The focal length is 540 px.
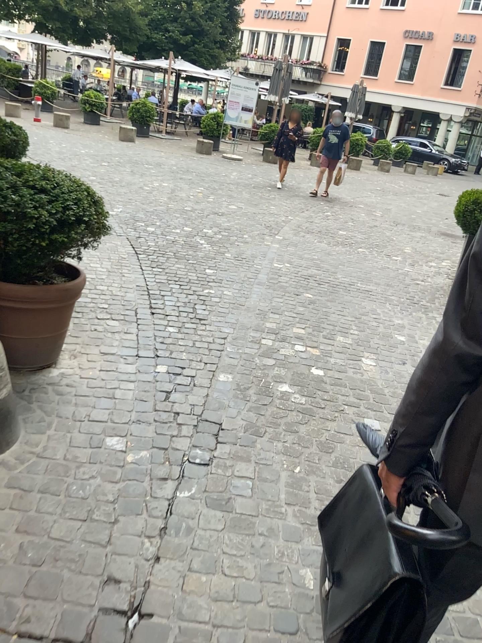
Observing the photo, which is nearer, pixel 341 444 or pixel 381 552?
pixel 381 552

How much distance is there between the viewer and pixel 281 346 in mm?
3580

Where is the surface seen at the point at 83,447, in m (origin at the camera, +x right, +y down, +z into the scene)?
(-0.64, 0.54, 2.21)

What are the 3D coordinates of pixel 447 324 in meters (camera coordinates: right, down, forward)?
(0.34, 0.02, 0.88)

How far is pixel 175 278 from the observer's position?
4621mm

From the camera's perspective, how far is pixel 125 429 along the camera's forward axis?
2391 mm

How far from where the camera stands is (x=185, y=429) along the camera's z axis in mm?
2477

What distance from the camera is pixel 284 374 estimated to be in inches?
125

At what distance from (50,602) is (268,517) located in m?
0.80

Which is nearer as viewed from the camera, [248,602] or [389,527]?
[389,527]

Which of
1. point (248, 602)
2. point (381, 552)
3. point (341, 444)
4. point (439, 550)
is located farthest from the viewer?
point (341, 444)

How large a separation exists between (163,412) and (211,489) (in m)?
0.59

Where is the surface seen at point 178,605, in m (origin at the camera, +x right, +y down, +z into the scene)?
(-0.18, 0.86, 1.59)

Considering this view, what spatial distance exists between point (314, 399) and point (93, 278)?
2.19 meters

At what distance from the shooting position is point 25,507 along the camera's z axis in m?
1.84

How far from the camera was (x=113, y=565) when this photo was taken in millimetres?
1684

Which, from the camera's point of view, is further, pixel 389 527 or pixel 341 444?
pixel 341 444

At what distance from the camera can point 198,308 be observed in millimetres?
4016

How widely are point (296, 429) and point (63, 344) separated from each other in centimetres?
140

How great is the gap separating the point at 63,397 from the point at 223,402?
0.78 meters

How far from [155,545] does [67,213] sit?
1438 mm

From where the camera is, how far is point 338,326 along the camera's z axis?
4.12 m

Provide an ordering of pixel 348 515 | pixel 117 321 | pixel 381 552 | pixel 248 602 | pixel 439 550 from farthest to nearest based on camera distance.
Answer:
pixel 117 321 → pixel 248 602 → pixel 348 515 → pixel 381 552 → pixel 439 550
